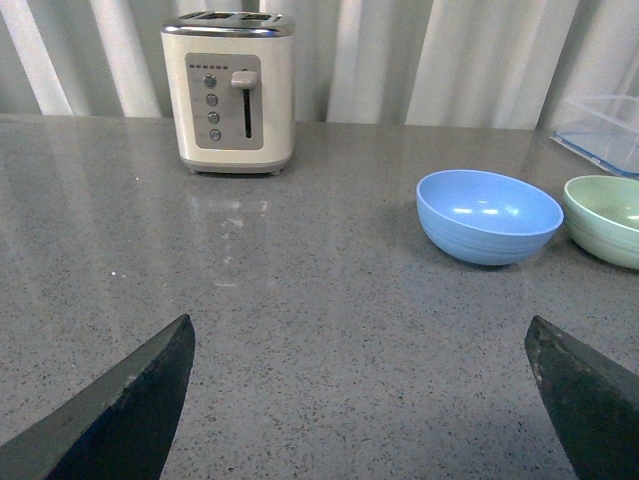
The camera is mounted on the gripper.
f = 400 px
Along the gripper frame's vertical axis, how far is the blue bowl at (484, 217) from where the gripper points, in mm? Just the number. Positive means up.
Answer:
-116
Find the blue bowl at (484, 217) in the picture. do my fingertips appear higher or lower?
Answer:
lower
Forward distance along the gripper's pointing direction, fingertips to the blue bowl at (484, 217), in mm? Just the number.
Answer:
303
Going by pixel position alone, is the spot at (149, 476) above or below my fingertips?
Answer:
below
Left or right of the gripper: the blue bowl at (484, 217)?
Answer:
right
